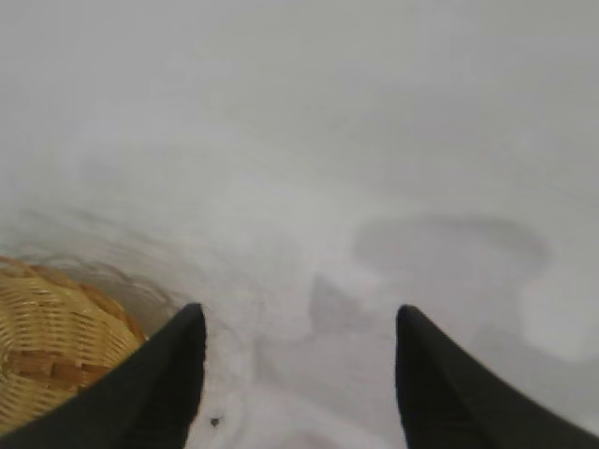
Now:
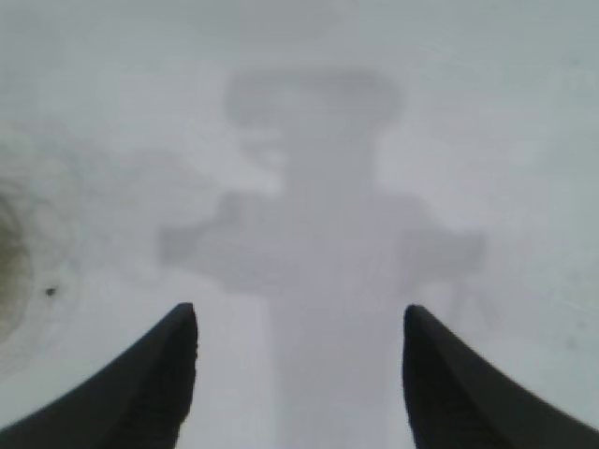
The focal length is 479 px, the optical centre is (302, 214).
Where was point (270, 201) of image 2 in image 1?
hidden
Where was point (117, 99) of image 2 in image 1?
[312, 240]
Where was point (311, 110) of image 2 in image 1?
[511, 274]
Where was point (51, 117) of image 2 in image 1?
[251, 249]
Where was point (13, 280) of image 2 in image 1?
hidden
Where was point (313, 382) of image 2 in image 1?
out of view
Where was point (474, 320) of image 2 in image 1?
out of view
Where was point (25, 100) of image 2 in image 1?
[232, 232]
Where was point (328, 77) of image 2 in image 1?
[533, 241]
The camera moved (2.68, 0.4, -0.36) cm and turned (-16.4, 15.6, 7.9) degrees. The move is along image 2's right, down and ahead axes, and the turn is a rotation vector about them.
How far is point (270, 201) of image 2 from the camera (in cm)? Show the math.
Match in image 1: hidden, so can't triangulate
Depth ≈ 24.2 cm
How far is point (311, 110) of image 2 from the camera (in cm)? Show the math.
Match in image 1: (511, 274)
Lens distortion: small
With the camera's turn undone = (511, 274) rotated by (16.4, -15.6, -7.9) degrees = (367, 117)
Shift in x = 367 - 311 = 56 px
Pixels from centre = 367 - 302 = 65 px
Depth = (focal length × move right - pixels from centre × move ahead) / shift = (479 × 2.68 - 65 × (-0.36)) / 56 = (1283.72 - (-23.4)) / 56 = 1307.12 / 56 = 23.3 cm
